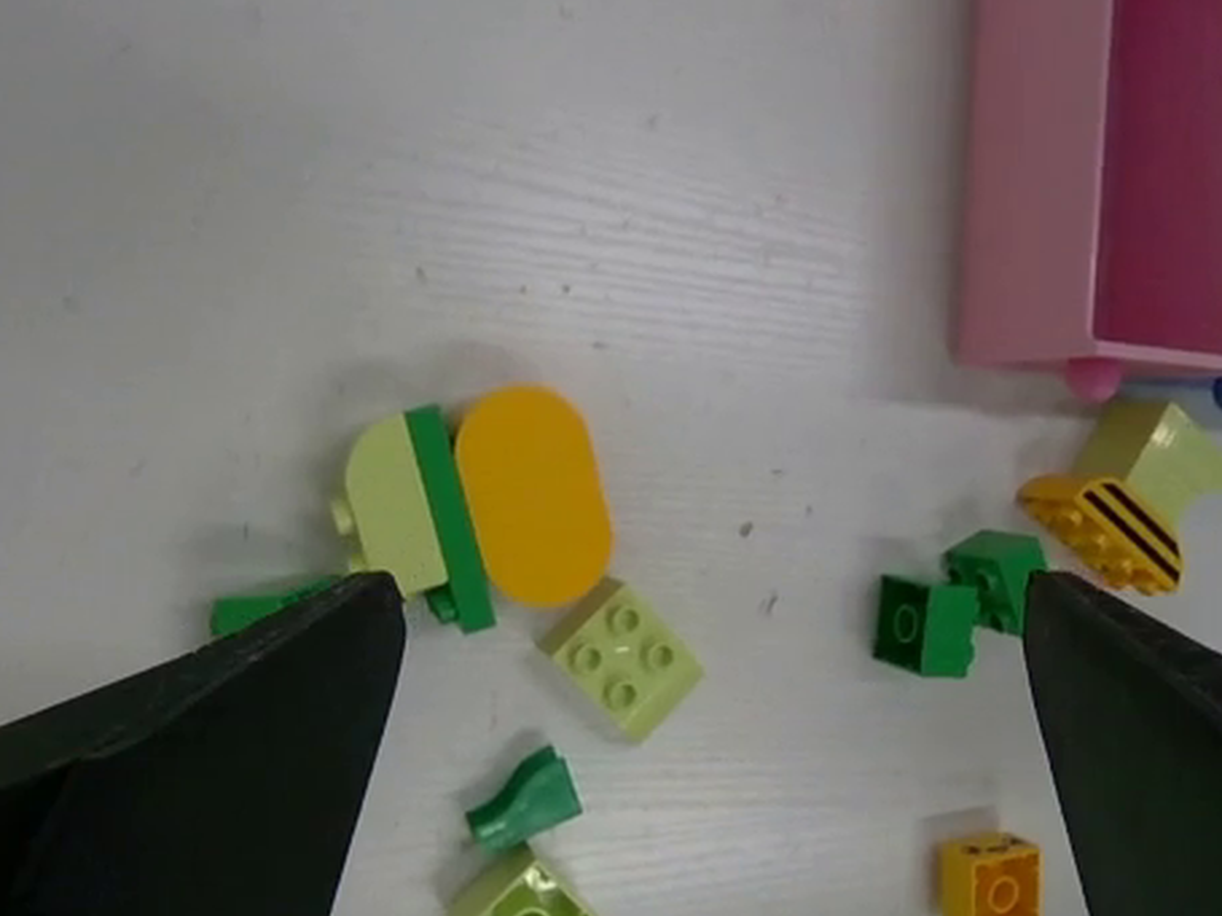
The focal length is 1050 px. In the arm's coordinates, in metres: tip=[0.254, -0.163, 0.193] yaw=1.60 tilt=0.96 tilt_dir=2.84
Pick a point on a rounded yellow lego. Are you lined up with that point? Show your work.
Rounded yellow lego: at (527, 455)
Spot straight below the gripper: (490, 542)
Gap right in the picture ≈ 0.011 m
Gap up in the picture ≈ 0.024 m
Picture right, in the arm's axes = (cos(yaw), sin(yaw)) = (cos(1.60), sin(1.60)) = (-0.029, 1.000)
Picture up, in the arm's axes = (-sin(yaw), cos(yaw)) = (-1.000, -0.029)
Move = gap right × picture right + gap up × picture up = 0.011 × (-0.029, 1.000) + 0.024 × (-1.000, -0.029) = (-0.024, 0.010) m
Target = tip + move = (0.254, -0.163) + (-0.024, 0.010) = (0.230, -0.153) m
Length of the move = √((-0.024)² + 0.010²) = 0.026 m
Lined up (within 0.02 m)? 0.026 ≥ 0.02, so no
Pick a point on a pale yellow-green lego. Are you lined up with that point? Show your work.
Pale yellow-green lego: at (382, 514)
Spot straight below the gripper: (490, 542)
Gap right in the picture ≈ -0.029 m
Gap up in the picture ≈ 0.008 m
Picture right, in the arm's axes = (cos(yaw), sin(yaw)) = (cos(1.60), sin(1.60)) = (-0.029, 1.000)
Picture up, in the arm's axes = (-sin(yaw), cos(yaw)) = (-1.000, -0.029)
Move = gap right × picture right + gap up × picture up = -0.029 × (-0.029, 1.000) + 0.008 × (-1.000, -0.029) = (-0.007, -0.029) m
Target = tip + move = (0.254, -0.163) + (-0.007, -0.029) = (0.247, -0.192) m
Length of the move = √((-0.007)² + (-0.029)²) = 0.030 m
Lined up (within 0.02 m)? 0.030 ≥ 0.02, so no
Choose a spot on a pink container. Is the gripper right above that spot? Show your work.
Pink container: at (1081, 251)
Spot straight below the gripper: (490, 542)
Gap right in the picture ≈ 0.175 m
Gap up in the picture ≈ 0.087 m
Picture right, in the arm's axes = (cos(yaw), sin(yaw)) = (cos(1.60), sin(1.60)) = (-0.029, 1.000)
Picture up, in the arm's axes = (-sin(yaw), cos(yaw)) = (-1.000, -0.029)
Move = gap right × picture right + gap up × picture up = 0.175 × (-0.029, 1.000) + 0.087 × (-1.000, -0.029) = (-0.092, 0.172) m
Target = tip + move = (0.254, -0.163) + (-0.092, 0.172) = (0.162, 0.009) m
Length of the move = √((-0.092)² + 0.172²) = 0.195 m
Lined up (within 0.02 m)? 0.195 ≥ 0.02, so no
